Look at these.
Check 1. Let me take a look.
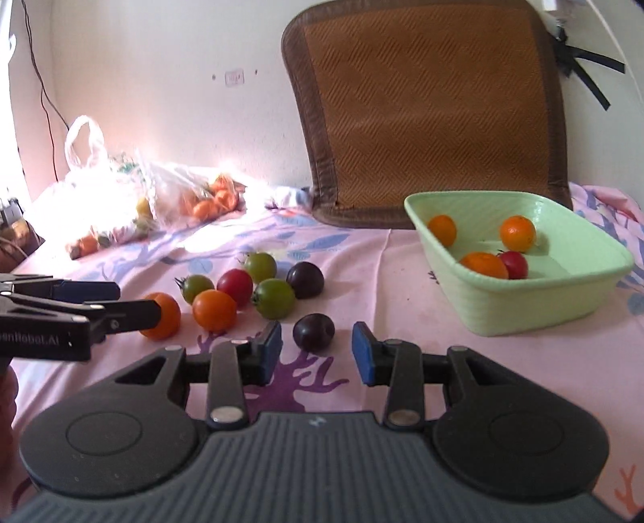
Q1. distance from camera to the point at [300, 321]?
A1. 16.6 cm.

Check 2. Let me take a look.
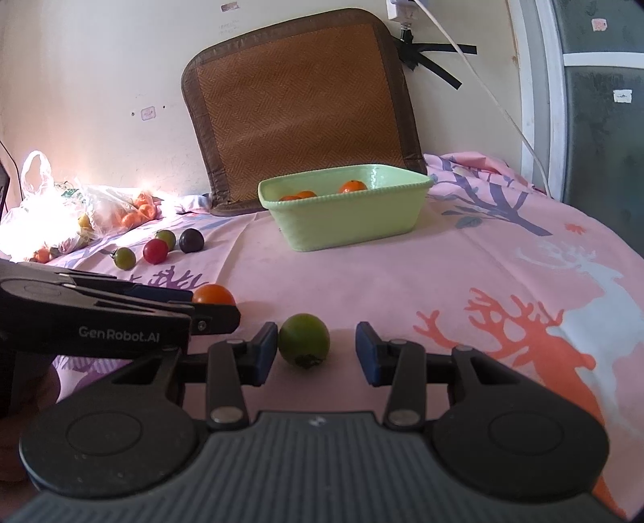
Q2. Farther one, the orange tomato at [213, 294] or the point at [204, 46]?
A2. The point at [204, 46] lies farther out.

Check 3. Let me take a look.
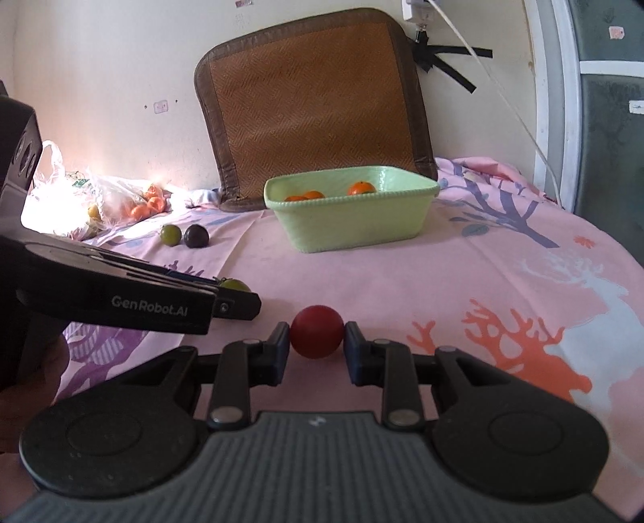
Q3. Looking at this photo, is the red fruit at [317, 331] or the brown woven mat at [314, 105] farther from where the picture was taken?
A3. It's the brown woven mat.

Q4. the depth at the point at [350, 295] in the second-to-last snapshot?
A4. I'd say 19.3 cm.

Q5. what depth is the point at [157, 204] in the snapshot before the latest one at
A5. Roughly 50.3 cm from the viewpoint.

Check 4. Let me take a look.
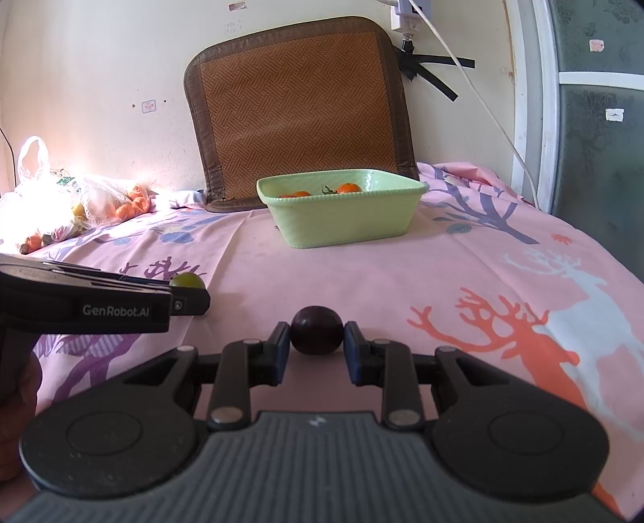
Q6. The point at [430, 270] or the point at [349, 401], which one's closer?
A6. The point at [349, 401] is in front.

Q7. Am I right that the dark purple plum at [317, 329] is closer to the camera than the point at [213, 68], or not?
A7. Yes.

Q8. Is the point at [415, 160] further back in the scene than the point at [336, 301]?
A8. Yes.

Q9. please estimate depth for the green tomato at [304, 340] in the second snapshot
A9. It's roughly 12.0 cm from the lens.

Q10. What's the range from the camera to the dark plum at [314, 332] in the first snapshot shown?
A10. It's 16.1 cm away.

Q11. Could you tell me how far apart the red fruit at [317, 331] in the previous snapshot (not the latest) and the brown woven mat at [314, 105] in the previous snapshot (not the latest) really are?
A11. Approximately 40.1 cm.

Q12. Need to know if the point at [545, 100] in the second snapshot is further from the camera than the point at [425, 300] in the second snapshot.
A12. Yes.

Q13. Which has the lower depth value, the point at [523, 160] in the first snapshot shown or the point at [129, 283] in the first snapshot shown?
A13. The point at [129, 283] in the first snapshot shown is closer to the camera.

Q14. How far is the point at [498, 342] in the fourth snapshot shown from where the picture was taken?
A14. It's 14.4 cm away.

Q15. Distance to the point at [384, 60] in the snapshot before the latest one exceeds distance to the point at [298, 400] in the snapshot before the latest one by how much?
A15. By about 25.2 cm.

